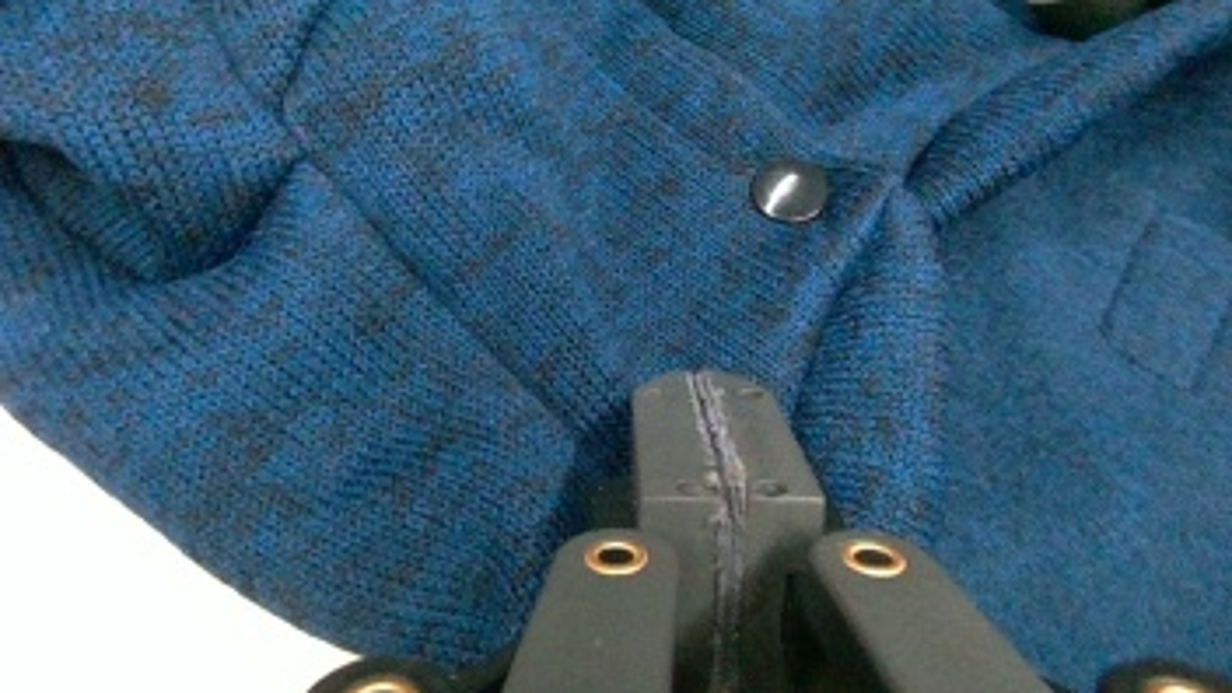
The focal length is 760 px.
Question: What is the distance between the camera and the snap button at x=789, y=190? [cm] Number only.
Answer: 12.1

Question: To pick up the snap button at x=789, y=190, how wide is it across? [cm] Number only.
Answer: 1.2

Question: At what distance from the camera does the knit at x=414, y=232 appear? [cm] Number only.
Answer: 12.1

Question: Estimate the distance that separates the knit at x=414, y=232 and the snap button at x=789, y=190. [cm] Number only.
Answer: 6.0

